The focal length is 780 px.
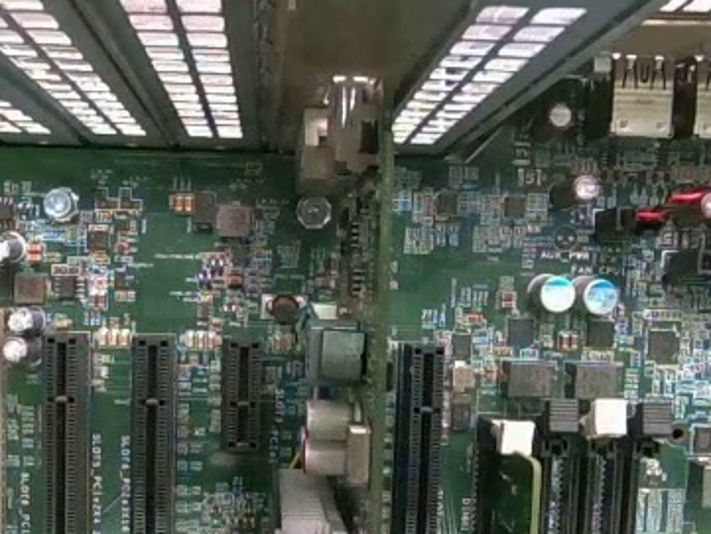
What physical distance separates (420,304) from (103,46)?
10.2cm

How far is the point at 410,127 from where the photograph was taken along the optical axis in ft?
0.503

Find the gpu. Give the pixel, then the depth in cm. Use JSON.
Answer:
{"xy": [335, 442], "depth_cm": 13.4}

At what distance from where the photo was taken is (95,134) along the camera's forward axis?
16.5 centimetres

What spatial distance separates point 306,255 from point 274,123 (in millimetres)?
41

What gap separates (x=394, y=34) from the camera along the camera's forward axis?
99 millimetres

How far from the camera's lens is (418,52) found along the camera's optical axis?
0.107m

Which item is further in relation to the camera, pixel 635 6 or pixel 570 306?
pixel 570 306

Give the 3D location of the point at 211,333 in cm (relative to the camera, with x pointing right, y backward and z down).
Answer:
(-3.4, -17.9, 1.6)

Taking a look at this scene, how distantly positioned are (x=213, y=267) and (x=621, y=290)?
0.315 feet

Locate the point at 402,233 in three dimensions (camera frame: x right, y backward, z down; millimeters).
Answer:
(11, -185, -8)

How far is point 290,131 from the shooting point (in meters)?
0.153

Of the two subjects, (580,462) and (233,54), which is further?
(580,462)

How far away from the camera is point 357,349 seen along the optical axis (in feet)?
0.426

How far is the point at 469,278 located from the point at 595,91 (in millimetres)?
49

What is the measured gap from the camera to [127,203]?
0.178 metres

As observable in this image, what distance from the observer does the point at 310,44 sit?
0.332 feet

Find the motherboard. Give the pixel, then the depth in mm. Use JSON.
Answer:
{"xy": [154, 245], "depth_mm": 178}
